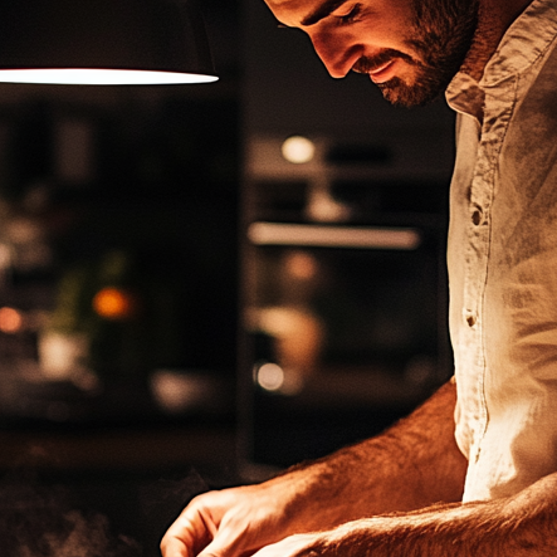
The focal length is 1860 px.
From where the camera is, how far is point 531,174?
192 centimetres

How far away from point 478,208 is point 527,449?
0.27 m

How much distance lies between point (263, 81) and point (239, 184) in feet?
5.17

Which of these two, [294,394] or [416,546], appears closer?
[416,546]

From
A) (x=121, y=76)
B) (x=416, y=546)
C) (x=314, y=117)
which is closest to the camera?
(x=416, y=546)

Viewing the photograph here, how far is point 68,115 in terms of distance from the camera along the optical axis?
5.59m

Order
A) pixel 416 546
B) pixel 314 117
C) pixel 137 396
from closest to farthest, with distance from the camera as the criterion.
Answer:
pixel 416 546 → pixel 314 117 → pixel 137 396

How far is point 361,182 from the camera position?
396 centimetres

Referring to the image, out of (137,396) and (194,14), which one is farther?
(137,396)

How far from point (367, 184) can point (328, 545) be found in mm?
2265

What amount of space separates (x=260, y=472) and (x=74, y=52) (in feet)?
7.52

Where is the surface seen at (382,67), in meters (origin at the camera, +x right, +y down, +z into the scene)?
(0.11, -0.22, 1.97)

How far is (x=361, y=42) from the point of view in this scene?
1.96 m

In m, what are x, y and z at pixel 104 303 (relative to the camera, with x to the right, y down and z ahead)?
(-0.51, 0.07, 5.47)

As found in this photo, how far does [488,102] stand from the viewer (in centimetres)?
199

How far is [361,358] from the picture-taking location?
14.6 ft

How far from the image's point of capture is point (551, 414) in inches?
74.5

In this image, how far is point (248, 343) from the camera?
166 inches

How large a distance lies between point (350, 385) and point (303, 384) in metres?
0.15

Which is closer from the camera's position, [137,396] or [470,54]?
[470,54]

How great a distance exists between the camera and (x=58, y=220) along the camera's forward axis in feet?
18.7

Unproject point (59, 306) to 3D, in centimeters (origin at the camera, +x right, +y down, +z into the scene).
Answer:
(-64, 8, 545)

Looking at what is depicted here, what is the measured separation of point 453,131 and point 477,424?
1697 millimetres
